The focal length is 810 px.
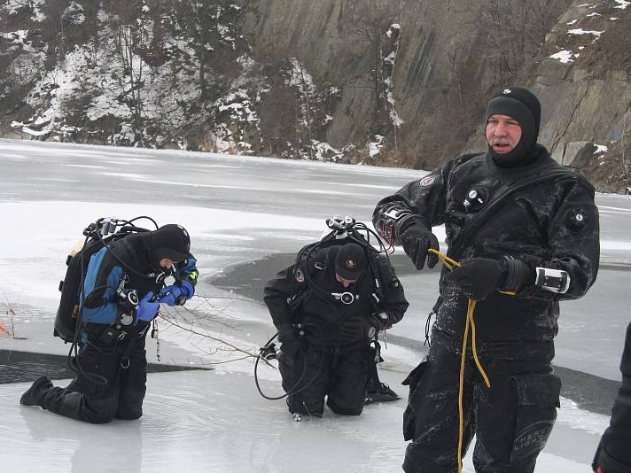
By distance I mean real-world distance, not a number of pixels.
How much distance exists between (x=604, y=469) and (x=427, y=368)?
1232 millimetres

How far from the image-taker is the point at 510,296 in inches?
102

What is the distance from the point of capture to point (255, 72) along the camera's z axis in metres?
40.3

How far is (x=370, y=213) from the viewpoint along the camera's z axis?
1285 cm

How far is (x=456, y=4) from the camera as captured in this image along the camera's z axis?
34.0m

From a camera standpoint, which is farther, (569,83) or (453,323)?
(569,83)

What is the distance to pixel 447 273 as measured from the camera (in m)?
2.69

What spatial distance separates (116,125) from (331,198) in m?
28.3

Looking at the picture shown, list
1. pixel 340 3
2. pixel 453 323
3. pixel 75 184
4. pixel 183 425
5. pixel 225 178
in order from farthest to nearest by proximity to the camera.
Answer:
pixel 340 3 > pixel 225 178 > pixel 75 184 > pixel 183 425 > pixel 453 323

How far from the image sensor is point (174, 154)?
3202cm

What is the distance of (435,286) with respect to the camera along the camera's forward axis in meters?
8.03

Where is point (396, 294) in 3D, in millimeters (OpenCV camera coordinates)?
(436, 312, 4336)

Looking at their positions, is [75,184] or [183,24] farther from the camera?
[183,24]

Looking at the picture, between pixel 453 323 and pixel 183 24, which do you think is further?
pixel 183 24

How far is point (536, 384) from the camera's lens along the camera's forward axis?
101 inches

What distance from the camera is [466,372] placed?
2.65 metres

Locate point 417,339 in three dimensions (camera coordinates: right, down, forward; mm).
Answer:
(760, 767, 5994)

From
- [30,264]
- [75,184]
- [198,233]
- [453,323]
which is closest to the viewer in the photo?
[453,323]

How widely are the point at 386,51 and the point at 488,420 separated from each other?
114ft

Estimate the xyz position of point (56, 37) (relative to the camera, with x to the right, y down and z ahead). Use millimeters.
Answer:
(-14897, -11433, 46230)

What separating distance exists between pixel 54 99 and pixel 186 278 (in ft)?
136

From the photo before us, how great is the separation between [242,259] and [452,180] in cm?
601

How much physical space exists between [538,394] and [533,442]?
150mm
